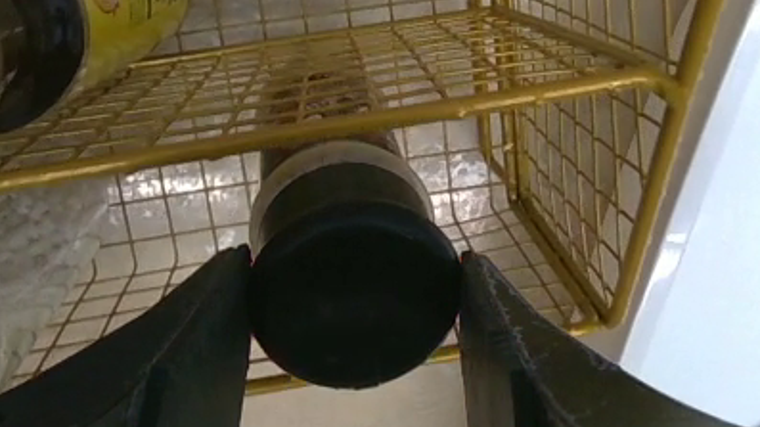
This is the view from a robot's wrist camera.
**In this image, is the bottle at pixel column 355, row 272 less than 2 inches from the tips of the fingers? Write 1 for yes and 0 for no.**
1

